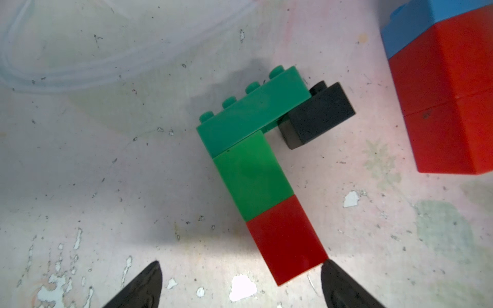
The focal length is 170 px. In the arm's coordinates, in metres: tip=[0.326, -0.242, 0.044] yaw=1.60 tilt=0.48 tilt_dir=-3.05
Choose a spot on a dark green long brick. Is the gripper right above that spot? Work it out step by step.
Dark green long brick: at (250, 112)
Going straight down, the gripper lands at: (242, 238)
Gap right in the image: about 0.006 m
Gap up in the image: about 0.077 m
Image right, in the arm's axes = (cos(yaw), sin(yaw)) = (cos(1.60), sin(1.60)) = (-0.029, 1.000)
Image up, in the arm's axes = (-sin(yaw), cos(yaw)) = (-1.000, -0.029)
Move = gap right * image right + gap up * image up = 0.006 * (-0.029, 1.000) + 0.077 * (-1.000, -0.029) = (-0.077, 0.004) m
Goal = tip + move = (0.326, -0.242) + (-0.077, 0.004) = (0.249, -0.238) m
Length of the move = sqrt((-0.077)^2 + 0.004^2) = 0.077 m
Lined up (within 0.02 m)? 0.077 >= 0.02, so no
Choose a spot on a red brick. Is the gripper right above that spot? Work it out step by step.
Red brick: at (286, 237)
Going straight down, the gripper lands at: (242, 238)
Gap right in the image: about 0.023 m
Gap up in the image: about 0.015 m
Image right, in the arm's axes = (cos(yaw), sin(yaw)) = (cos(1.60), sin(1.60)) = (-0.029, 1.000)
Image up, in the arm's axes = (-sin(yaw), cos(yaw)) = (-1.000, -0.029)
Move = gap right * image right + gap up * image up = 0.023 * (-0.029, 1.000) + 0.015 * (-1.000, -0.029) = (-0.016, 0.023) m
Goal = tip + move = (0.326, -0.242) + (-0.016, 0.023) = (0.310, -0.219) m
Length of the move = sqrt((-0.016)^2 + 0.023^2) = 0.028 m
Lined up (within 0.02 m)? 0.028 >= 0.02, so no
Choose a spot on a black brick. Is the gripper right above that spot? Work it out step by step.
Black brick: at (320, 114)
Going straight down, the gripper lands at: (242, 238)
Gap right in the image: about 0.043 m
Gap up in the image: about 0.076 m
Image right, in the arm's axes = (cos(yaw), sin(yaw)) = (cos(1.60), sin(1.60)) = (-0.029, 1.000)
Image up, in the arm's axes = (-sin(yaw), cos(yaw)) = (-1.000, -0.029)
Move = gap right * image right + gap up * image up = 0.043 * (-0.029, 1.000) + 0.076 * (-1.000, -0.029) = (-0.077, 0.041) m
Goal = tip + move = (0.326, -0.242) + (-0.077, 0.041) = (0.249, -0.201) m
Length of the move = sqrt((-0.077)^2 + 0.041^2) = 0.087 m
Lined up (within 0.02 m)? 0.087 >= 0.02, so no
